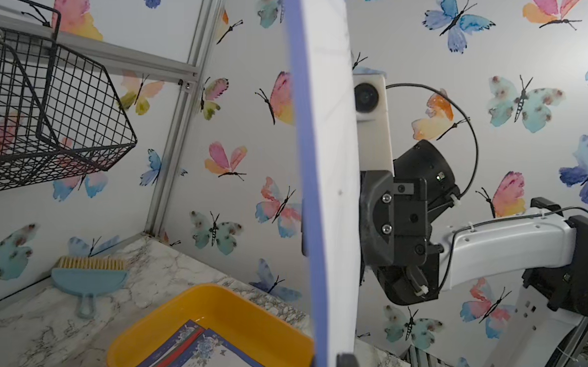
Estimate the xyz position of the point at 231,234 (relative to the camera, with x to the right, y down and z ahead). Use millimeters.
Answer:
(-158, 125, 896)

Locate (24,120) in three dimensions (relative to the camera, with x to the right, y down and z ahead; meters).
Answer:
(-0.372, -0.083, 0.508)

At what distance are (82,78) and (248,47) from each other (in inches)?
13.80

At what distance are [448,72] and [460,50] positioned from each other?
47 mm

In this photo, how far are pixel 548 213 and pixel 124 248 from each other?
80.4 centimetres

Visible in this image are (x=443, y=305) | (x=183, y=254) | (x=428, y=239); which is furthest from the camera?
(x=183, y=254)

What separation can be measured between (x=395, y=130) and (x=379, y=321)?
45.1 cm

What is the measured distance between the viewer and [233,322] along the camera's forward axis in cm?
65.8

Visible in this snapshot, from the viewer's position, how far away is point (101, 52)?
0.550m

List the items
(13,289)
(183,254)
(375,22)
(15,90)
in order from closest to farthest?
(15,90), (13,289), (375,22), (183,254)

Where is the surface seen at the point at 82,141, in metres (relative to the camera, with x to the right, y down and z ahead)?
(-0.360, -0.068, 0.618)

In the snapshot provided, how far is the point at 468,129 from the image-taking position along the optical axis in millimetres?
687

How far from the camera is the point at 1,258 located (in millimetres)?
566

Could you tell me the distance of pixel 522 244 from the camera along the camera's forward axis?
351mm

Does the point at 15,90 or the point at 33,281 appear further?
the point at 33,281

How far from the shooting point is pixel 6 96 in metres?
0.470

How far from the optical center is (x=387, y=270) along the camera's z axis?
0.833ft

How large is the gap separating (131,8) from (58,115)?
0.208 metres

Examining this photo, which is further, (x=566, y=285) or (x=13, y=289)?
(x=13, y=289)

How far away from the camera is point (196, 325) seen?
63.6 centimetres

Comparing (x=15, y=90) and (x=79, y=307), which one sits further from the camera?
(x=79, y=307)

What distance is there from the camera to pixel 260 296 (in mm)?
805

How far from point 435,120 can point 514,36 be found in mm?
217
